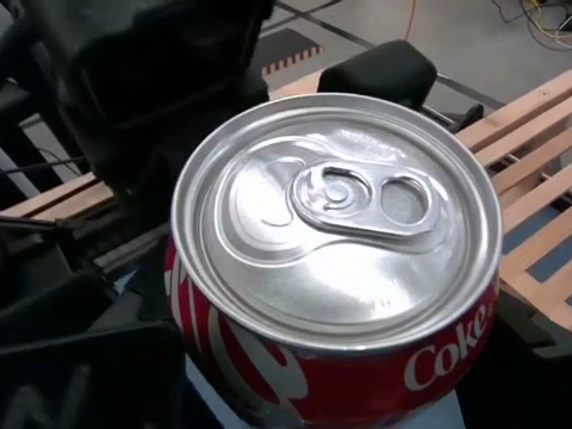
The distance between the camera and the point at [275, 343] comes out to 0.060 meters.
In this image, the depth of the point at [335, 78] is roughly 0.134 meters.
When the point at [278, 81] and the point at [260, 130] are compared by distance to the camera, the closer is the point at [260, 130].
